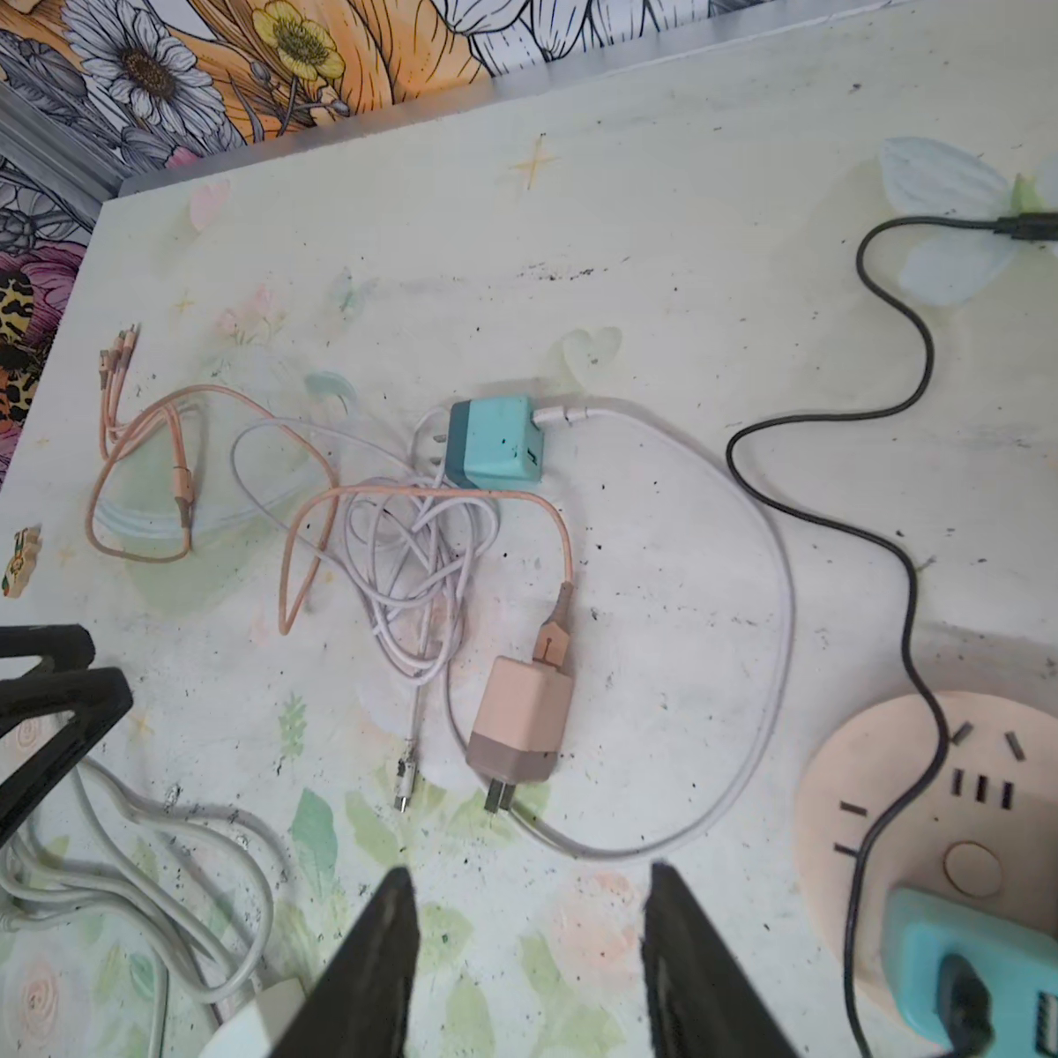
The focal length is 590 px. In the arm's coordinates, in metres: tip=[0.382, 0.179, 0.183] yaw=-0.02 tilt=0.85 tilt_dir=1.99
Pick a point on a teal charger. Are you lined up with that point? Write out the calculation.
Teal charger: pixel (1053, 1016)
Spot straight below the gripper: (708, 801)
Error right in the picture ~ 0.087 m
Error up in the picture ~ -0.035 m
Picture right, in the arm's axes = (cos(yaw), sin(yaw)) = (cos(-0.02), sin(-0.02)) = (1.000, -0.020)
Picture up, in the arm's axes = (-sin(yaw), cos(yaw)) = (0.020, 1.000)
Move = error right * picture right + error up * picture up = 0.087 * (1.000, -0.020) + (-0.035) * (0.020, 1.000) = (0.086, -0.037) m
Goal = tip + move = (0.382, 0.179) + (0.086, -0.037) = (0.468, 0.142) m
Length of the move = sqrt(0.086**2 + (-0.037)**2) = 0.094 m
Lined up (within 0.02 m)? 0.094 >= 0.02, so no
